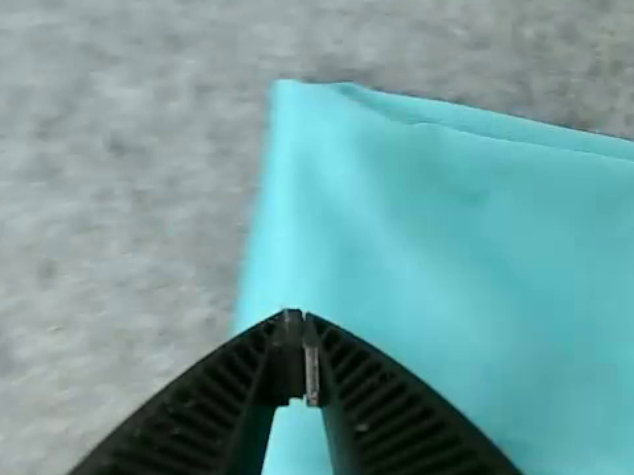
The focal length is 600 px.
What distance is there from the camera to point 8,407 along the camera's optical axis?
0.20m

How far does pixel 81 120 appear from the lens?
7.49 inches

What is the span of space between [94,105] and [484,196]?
0.13m

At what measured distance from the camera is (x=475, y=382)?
19.3 centimetres

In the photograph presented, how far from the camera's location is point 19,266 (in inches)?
7.68

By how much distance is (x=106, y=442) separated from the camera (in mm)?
90

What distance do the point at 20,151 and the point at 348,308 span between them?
11.5 cm

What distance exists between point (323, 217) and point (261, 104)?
0.136 feet

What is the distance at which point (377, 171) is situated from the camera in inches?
7.55

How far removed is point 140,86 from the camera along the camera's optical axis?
7.48 inches

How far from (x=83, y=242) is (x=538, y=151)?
152mm

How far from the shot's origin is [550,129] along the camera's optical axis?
199 millimetres

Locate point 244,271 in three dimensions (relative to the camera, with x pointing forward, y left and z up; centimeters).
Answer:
(20.0, 2.4, -1.1)

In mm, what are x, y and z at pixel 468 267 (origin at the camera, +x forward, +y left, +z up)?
(195, -49, -10)

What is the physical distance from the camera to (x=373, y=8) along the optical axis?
7.47 inches

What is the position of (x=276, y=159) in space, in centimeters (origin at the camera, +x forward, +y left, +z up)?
(19.4, 1.3, 2.5)

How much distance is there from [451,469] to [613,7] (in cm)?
17.3

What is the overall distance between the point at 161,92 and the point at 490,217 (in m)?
0.11
